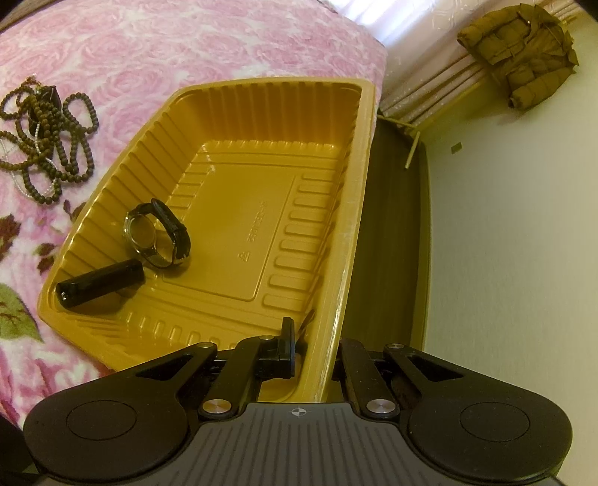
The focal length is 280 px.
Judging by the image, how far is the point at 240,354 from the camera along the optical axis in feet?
0.28

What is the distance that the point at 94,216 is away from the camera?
0.20 meters

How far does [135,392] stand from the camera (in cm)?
5.5

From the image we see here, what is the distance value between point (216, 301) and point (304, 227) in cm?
10.1

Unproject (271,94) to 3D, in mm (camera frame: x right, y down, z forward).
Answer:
(-29, -171, 258)

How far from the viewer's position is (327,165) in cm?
28.4

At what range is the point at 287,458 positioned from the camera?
0.04m

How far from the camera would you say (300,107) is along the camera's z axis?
10.44 inches

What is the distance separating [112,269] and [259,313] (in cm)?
13.2

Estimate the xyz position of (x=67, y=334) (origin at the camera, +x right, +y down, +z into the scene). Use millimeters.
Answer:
(-171, 57, 149)

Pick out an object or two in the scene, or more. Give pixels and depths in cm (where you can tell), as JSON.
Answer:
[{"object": "yellow tray", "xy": [358, 194], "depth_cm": 16.5}, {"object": "watch", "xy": [157, 233]}]

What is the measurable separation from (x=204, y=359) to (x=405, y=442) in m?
0.06

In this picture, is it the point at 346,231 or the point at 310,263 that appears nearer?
the point at 346,231

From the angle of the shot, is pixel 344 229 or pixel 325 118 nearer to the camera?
pixel 344 229

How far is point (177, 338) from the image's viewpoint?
0.22 metres

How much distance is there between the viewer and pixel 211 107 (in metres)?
0.28

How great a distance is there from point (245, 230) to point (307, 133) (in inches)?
5.15

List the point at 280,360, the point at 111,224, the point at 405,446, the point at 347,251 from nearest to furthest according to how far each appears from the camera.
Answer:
the point at 405,446, the point at 280,360, the point at 347,251, the point at 111,224
